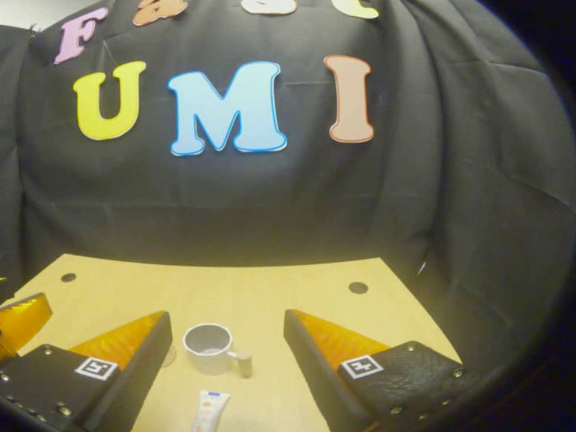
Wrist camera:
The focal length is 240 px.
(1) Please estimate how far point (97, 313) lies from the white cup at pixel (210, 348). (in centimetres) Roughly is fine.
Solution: Close to 30 centimetres.
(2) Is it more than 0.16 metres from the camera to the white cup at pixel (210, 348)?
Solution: yes
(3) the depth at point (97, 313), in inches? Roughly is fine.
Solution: Somewhere near 15 inches.
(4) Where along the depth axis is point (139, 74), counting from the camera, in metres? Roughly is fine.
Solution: 0.51 metres from the camera.
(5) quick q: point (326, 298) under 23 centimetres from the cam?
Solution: no
